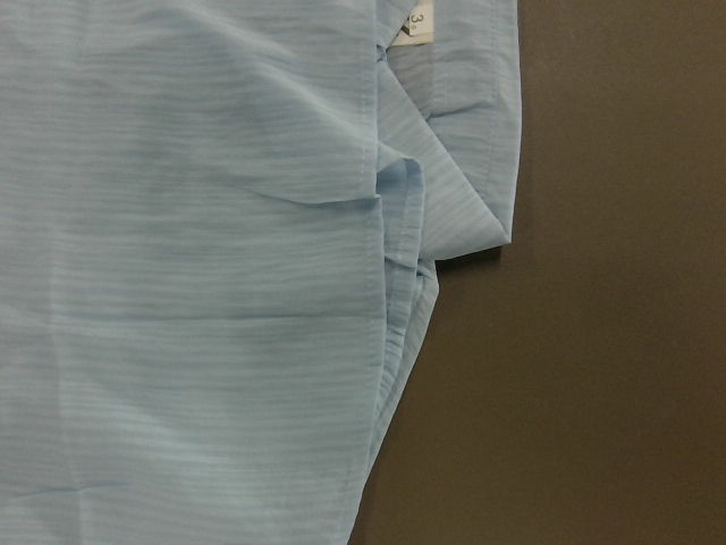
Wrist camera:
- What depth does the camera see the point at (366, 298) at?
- Its depth is about 23.9 centimetres.
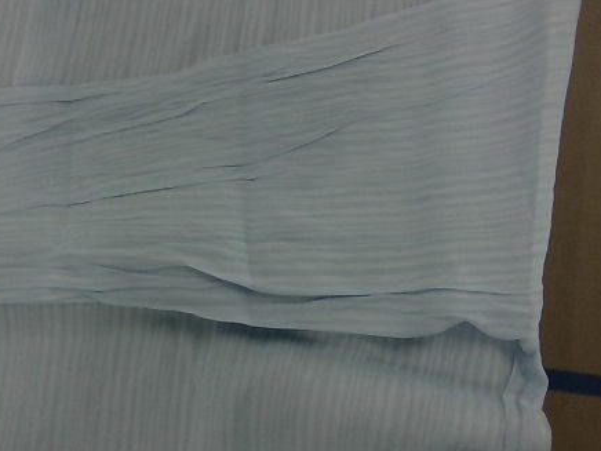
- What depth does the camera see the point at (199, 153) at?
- Its depth is about 32.4 centimetres.
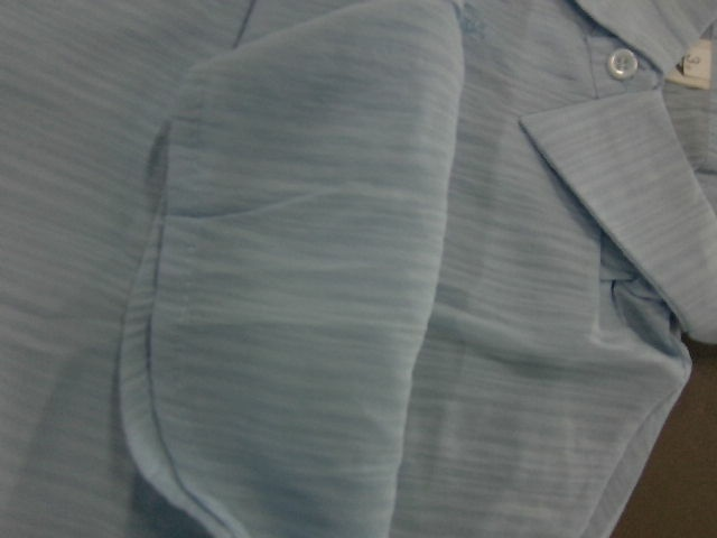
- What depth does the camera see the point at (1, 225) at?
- Its depth is about 14.5 centimetres.
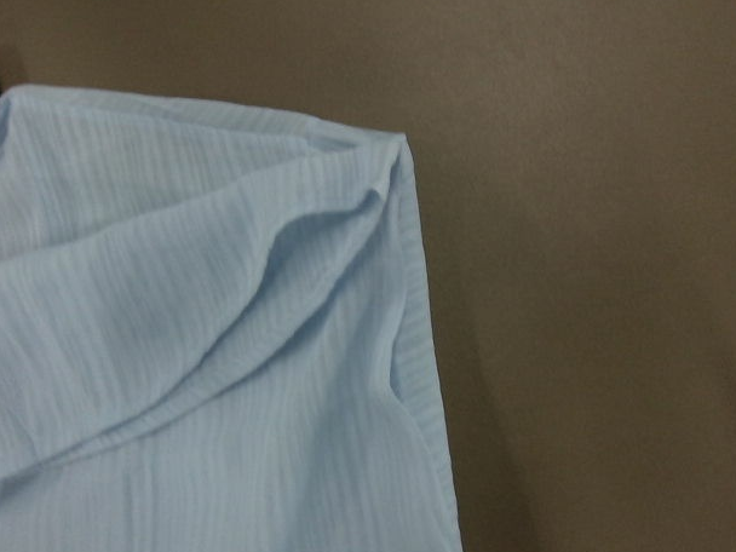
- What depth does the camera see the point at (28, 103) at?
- Its depth is about 25.7 centimetres.
